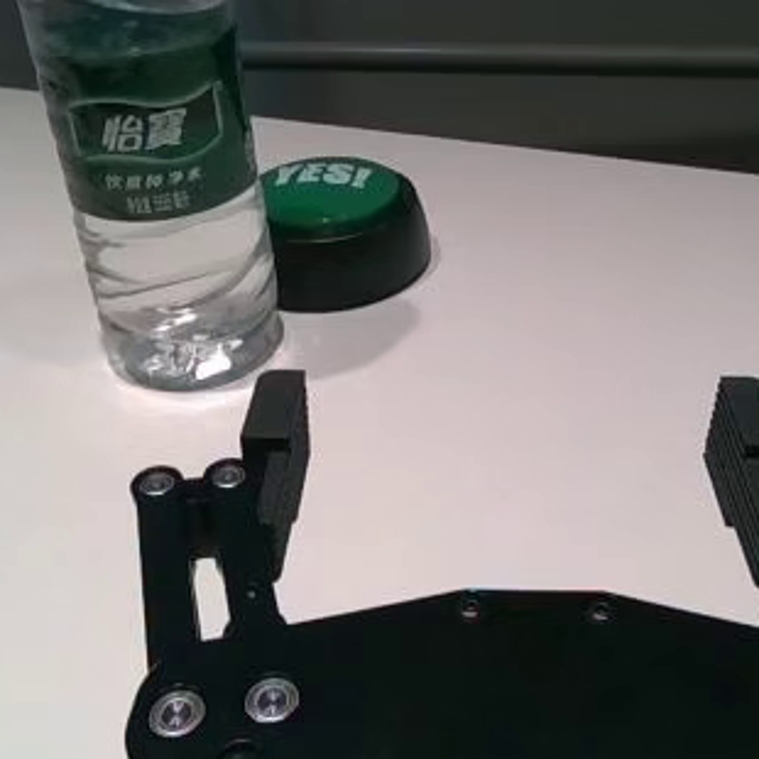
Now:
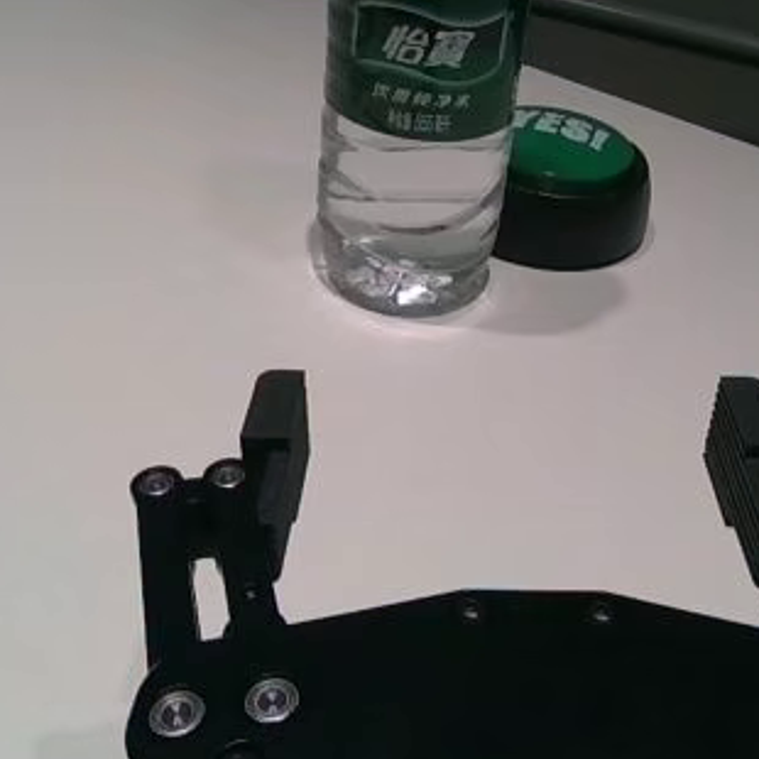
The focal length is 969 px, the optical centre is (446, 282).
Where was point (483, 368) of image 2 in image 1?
hidden
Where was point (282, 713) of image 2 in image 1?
on the gripper
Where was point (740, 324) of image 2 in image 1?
[534, 326]
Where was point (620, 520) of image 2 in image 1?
hidden
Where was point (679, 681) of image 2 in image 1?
on the gripper
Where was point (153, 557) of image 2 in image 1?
on the gripper
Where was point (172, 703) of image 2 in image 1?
on the gripper
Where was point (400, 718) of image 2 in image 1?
on the gripper
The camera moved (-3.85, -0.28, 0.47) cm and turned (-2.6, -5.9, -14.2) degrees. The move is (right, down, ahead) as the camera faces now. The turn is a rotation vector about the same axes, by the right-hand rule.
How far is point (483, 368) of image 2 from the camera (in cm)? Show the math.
Same point in image 1: hidden, so can't triangulate
Depth ≈ 29.7 cm
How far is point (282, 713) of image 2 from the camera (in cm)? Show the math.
Same point in image 1: it moves with the camera, so can't triangulate
Depth ≈ 9.9 cm
